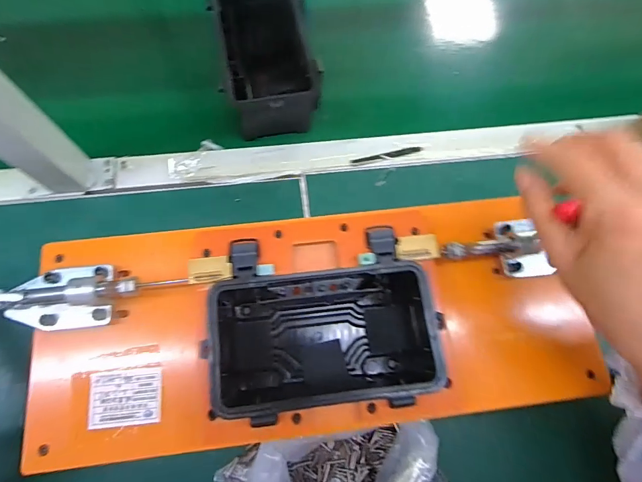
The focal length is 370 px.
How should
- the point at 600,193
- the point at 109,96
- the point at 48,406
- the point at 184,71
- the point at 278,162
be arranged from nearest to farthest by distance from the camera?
the point at 600,193
the point at 48,406
the point at 278,162
the point at 109,96
the point at 184,71

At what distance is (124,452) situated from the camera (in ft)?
0.92

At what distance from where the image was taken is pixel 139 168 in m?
0.42

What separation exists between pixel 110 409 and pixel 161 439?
4.6 cm

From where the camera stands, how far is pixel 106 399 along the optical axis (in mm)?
289

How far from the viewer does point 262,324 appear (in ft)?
1.14

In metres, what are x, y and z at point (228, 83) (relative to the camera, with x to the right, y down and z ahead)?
(-0.097, -0.164, 0.378)

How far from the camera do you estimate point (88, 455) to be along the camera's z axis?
276 millimetres

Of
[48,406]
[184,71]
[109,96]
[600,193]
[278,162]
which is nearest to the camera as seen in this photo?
[600,193]

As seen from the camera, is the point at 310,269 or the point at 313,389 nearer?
the point at 310,269

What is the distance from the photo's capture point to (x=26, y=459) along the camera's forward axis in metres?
0.27

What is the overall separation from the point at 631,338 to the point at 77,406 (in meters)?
0.39

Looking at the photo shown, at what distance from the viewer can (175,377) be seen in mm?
297

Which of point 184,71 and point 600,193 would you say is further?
point 184,71

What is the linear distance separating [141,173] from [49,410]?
0.25 metres

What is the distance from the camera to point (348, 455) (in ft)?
1.18

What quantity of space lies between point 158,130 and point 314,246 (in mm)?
565

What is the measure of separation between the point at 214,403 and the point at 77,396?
0.12 meters

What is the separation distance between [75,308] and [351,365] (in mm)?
243

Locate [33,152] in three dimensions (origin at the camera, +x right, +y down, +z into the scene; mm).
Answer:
(-273, -84, 338)

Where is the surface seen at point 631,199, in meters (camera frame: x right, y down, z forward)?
(0.170, -0.023, 0.209)

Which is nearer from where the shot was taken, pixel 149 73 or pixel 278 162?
pixel 278 162

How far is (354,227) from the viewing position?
1.037 ft
